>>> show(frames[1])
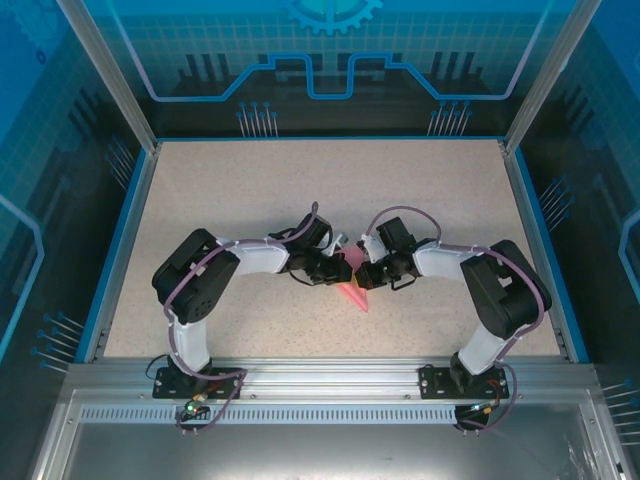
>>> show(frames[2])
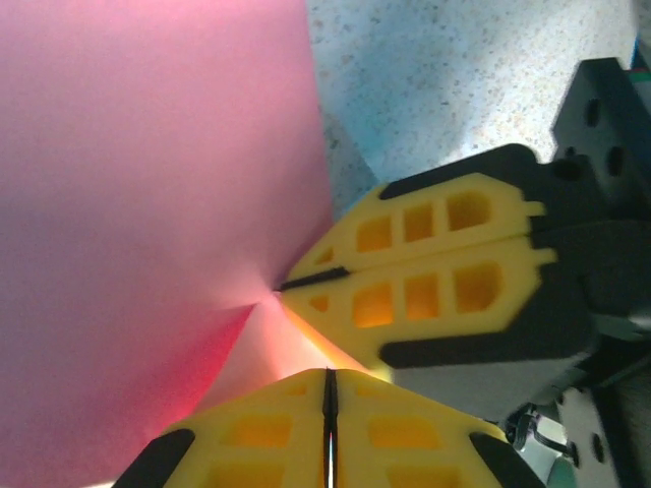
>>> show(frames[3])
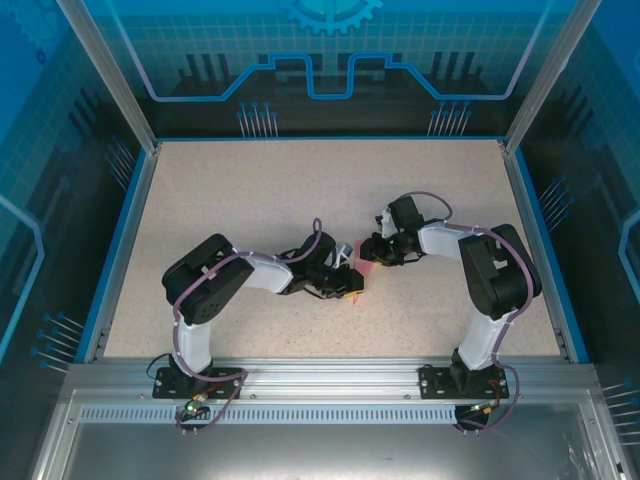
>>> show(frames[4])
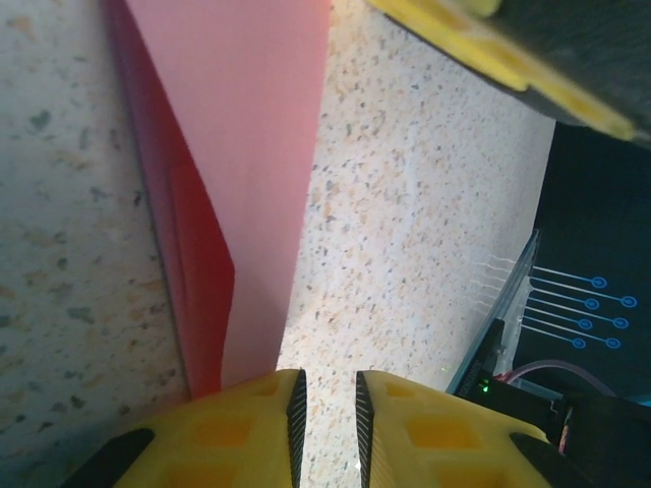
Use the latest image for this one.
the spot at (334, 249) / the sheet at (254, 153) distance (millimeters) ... 44
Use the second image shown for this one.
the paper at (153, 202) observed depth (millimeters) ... 80
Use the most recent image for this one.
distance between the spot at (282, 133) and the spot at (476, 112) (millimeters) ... 145
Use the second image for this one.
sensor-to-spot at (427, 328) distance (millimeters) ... 82
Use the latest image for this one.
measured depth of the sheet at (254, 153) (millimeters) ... 78
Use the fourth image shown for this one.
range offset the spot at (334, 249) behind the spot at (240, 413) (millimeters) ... 45
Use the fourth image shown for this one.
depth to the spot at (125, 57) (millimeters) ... 54
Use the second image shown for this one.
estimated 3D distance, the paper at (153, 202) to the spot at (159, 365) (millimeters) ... 37
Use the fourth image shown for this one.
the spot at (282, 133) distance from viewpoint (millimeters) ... 83
